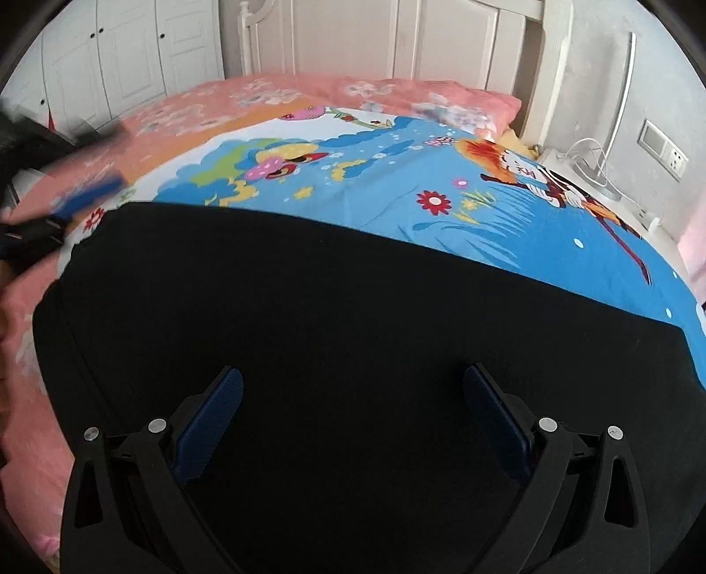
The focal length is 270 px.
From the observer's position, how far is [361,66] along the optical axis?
722mm

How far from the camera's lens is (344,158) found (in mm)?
307

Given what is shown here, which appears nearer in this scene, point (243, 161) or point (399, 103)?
point (243, 161)

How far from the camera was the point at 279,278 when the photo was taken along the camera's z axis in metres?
0.150

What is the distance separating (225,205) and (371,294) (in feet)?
0.645

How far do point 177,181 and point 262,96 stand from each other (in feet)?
1.903

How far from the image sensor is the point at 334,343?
0.419ft

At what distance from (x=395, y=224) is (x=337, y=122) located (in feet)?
1.070

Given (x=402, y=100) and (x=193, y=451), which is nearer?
(x=193, y=451)

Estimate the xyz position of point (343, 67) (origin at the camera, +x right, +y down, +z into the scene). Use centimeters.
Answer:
(-4.9, -85.4, 76.6)

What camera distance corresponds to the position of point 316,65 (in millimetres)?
817

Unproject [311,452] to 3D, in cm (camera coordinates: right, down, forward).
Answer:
(-1.8, 6.6, 9.8)

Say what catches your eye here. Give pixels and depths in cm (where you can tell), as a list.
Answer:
- white headboard (397, 39)
- white wardrobe (123, 58)
- black pants (308, 318): 13.6 cm

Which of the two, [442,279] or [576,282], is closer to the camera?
[442,279]

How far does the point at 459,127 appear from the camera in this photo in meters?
0.395

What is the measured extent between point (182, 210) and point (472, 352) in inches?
9.43

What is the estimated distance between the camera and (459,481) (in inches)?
3.51

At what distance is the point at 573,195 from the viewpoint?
271 millimetres
